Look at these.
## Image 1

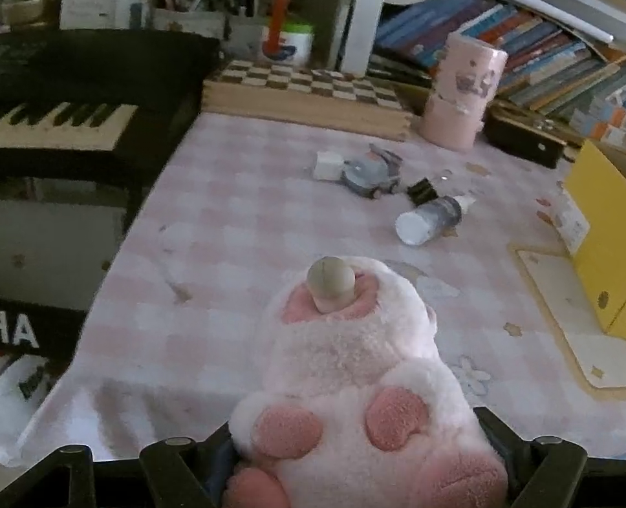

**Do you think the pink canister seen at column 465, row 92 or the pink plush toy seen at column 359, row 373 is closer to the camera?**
the pink plush toy

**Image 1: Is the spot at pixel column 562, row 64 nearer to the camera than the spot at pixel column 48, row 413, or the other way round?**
the spot at pixel column 48, row 413

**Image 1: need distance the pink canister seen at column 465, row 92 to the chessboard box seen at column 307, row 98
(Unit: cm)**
21.8 centimetres

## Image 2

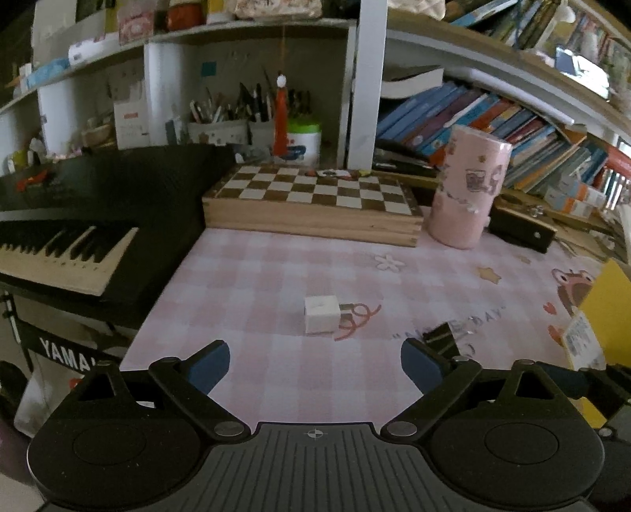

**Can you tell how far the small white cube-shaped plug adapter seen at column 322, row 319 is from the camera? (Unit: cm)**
24.4 centimetres

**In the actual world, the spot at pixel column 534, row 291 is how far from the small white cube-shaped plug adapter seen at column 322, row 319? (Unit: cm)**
30.2 centimetres

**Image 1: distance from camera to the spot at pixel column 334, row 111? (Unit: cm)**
63.0 centimetres

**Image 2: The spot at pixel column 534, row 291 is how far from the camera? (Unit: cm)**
32.2 centimetres

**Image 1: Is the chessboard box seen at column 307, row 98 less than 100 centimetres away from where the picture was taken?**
yep

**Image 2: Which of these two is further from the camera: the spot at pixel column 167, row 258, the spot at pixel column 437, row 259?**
the spot at pixel column 437, row 259

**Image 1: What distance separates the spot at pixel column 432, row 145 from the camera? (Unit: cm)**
67.2 centimetres

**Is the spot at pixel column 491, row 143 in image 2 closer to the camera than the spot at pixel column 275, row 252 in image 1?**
yep

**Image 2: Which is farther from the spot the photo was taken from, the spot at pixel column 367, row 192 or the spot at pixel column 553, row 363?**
the spot at pixel column 367, row 192

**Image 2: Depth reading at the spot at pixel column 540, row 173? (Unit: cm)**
49.1 centimetres

